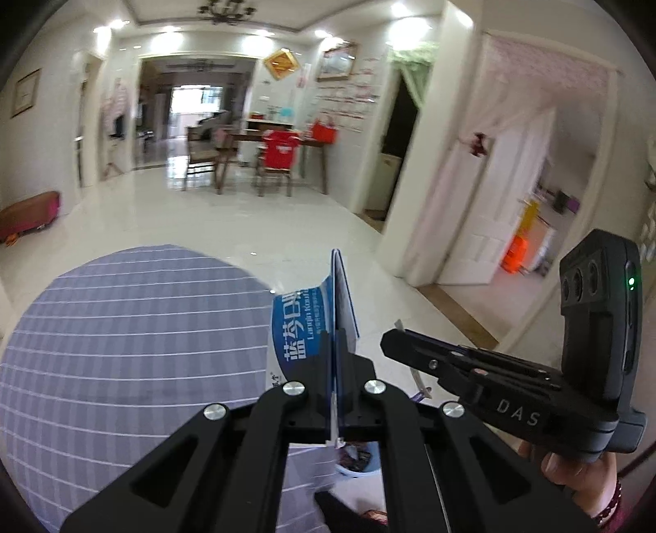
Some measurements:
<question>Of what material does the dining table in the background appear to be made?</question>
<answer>Wood</answer>
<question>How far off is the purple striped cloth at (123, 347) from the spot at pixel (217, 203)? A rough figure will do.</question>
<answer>9 feet or so.</answer>
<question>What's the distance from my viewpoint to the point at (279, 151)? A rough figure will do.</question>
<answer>Depth: 9 feet.</answer>
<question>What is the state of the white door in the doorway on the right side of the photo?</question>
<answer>Open</answer>
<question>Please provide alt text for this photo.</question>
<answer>A black gripper holds a blue and white packet above a striped surface in a bright home with a dining table in the background.</answer>
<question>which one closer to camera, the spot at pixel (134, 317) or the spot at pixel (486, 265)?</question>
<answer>Going with the spot at pixel (134, 317).</answer>
